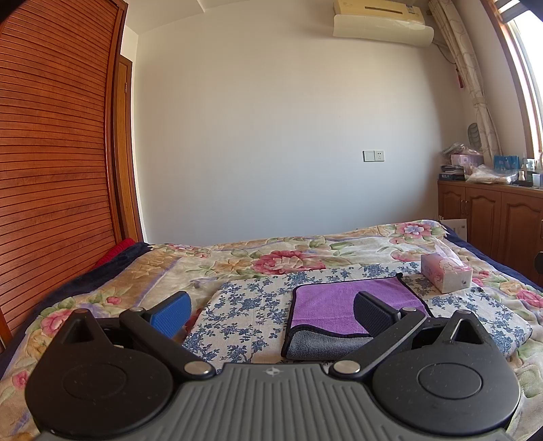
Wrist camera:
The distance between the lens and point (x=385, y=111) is 164.1 centimeters.
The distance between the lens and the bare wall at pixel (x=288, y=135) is 173.2 centimeters.
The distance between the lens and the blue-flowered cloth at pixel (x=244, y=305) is 56.3 centimeters.
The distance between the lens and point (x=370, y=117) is 166.2 centimeters.
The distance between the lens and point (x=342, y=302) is 51.9 centimeters.
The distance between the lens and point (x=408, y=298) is 48.3 centimeters.
